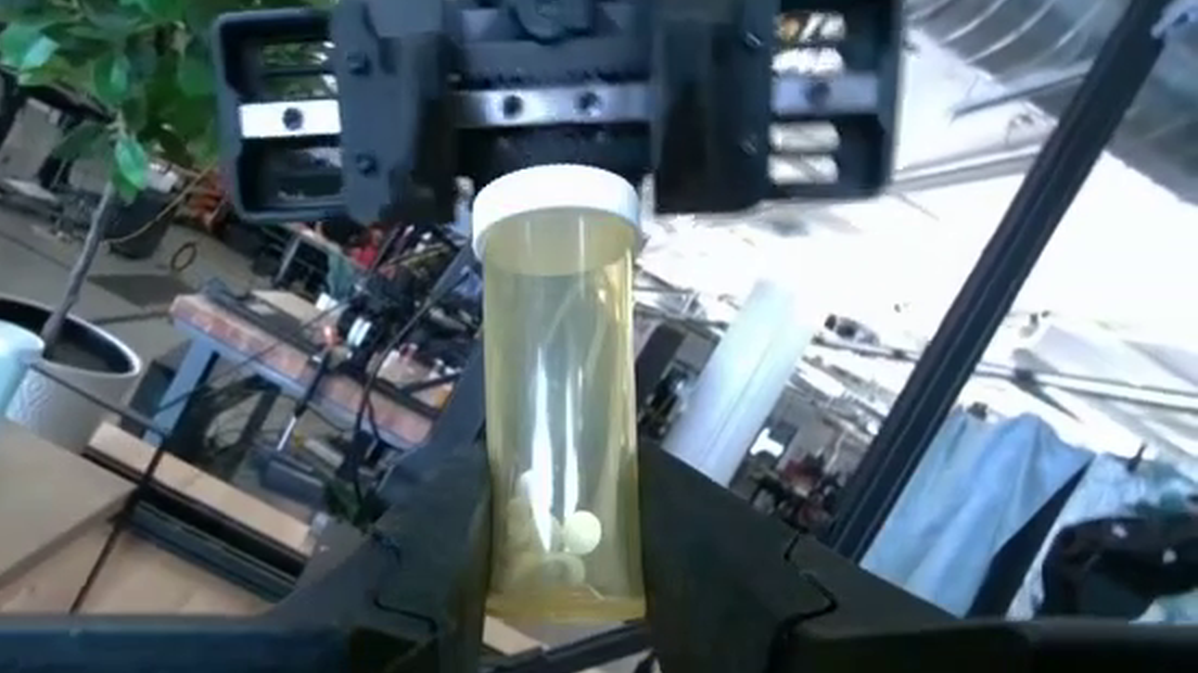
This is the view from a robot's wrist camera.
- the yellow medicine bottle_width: 2 centimeters
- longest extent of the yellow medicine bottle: 6 centimeters
